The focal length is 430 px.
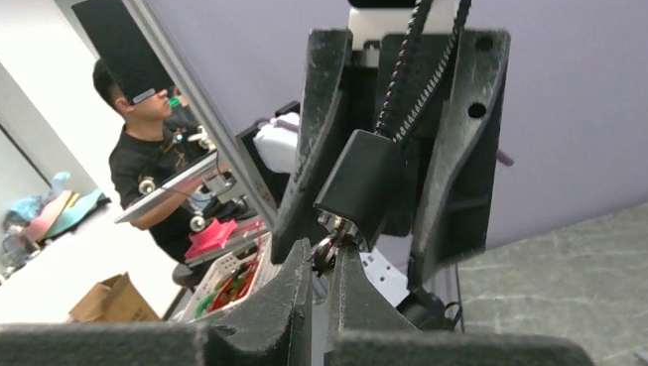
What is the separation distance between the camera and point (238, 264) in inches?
46.15

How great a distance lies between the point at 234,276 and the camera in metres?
1.125

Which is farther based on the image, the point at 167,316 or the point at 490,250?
the point at 167,316

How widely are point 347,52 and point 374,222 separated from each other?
92 millimetres

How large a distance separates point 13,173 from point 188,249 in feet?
6.253

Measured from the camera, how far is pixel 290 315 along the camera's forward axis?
82 mm

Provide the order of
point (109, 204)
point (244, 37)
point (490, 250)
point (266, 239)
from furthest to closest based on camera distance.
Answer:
point (109, 204), point (266, 239), point (490, 250), point (244, 37)

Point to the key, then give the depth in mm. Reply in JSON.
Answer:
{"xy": [325, 245], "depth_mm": 137}

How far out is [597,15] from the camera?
621 millimetres

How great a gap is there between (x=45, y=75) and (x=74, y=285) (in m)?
1.433

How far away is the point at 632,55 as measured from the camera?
2.079 feet

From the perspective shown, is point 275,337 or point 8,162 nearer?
point 275,337

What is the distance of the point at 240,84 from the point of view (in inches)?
30.39

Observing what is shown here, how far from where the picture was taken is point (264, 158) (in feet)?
1.769

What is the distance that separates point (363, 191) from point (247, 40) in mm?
641

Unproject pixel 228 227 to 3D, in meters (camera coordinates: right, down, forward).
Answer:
(-0.330, 0.157, 1.514)

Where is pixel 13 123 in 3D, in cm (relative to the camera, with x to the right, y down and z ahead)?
(-202.9, -38.7, 290.1)

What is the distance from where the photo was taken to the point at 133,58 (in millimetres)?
903
